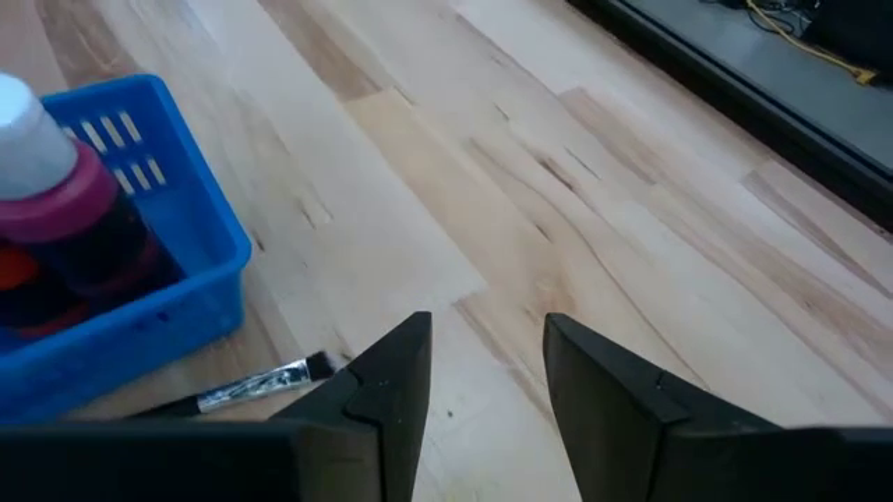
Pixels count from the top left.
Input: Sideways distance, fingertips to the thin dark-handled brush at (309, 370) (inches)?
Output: From here, 2.6in left.
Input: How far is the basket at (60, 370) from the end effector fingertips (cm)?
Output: Around 13.5cm to the basket at (60, 370).
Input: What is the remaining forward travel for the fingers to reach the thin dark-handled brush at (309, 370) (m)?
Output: That'd be 0.060m.
